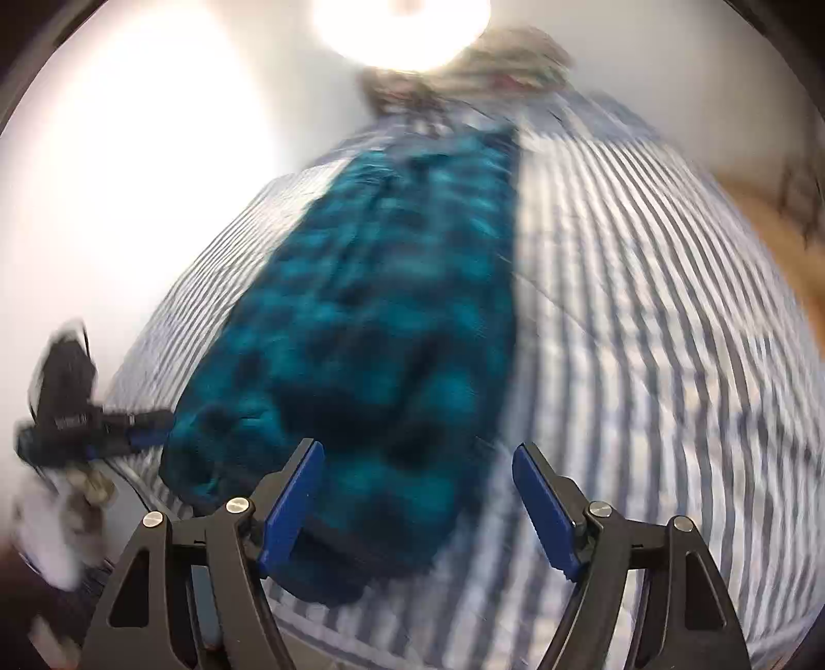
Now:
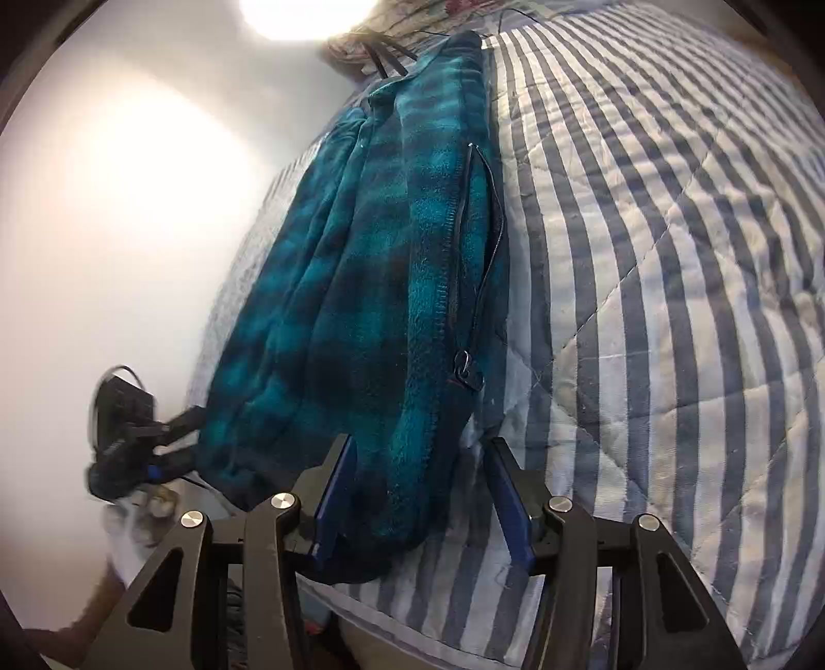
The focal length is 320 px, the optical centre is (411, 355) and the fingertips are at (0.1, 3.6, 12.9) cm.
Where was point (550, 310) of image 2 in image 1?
[534, 420]
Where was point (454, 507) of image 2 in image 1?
[442, 555]
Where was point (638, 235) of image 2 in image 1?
[612, 382]
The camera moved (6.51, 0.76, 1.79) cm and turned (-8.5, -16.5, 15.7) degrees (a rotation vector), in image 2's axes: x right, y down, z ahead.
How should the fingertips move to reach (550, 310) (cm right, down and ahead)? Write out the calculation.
Same point in image 1: (534, 420)
Lens distortion: small
Corrected for the turn = (534, 420) rotated by (8.5, 16.5, -15.7) degrees = (663, 324)
Disparity in x = 663 - 550 = 113 px
Pixels from centre = 663 - 411 = 252 px
Depth = (focal length * move right - pixels from centre * move ahead) / disparity = (320 * 6.51 - 252 * 1.79) / 113 = (2083.2 - 451.08) / 113 = 1632.12 / 113 = 14.4 cm
Right of the camera: about 6.8 cm
Down from the camera: about -2.2 cm
Offset = (right, down, depth) - fingertips = (6.8, -2.2, 14.4) - (0.1, 3.6, 12.9) = (6.7, -5.8, 1.5) cm
Between the fingers? no
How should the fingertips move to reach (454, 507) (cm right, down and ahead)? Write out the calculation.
Same point in image 1: (442, 555)
Lens distortion: too large to triangulate
Estimated depth: about 13.7 cm
Right of the camera: about 2.0 cm
Down from the camera: about 7.1 cm
Offset = (right, down, depth) - fingertips = (2.0, 7.1, 13.7) - (0.1, 3.6, 12.9) = (1.9, 3.5, 0.8) cm
Between the fingers? no
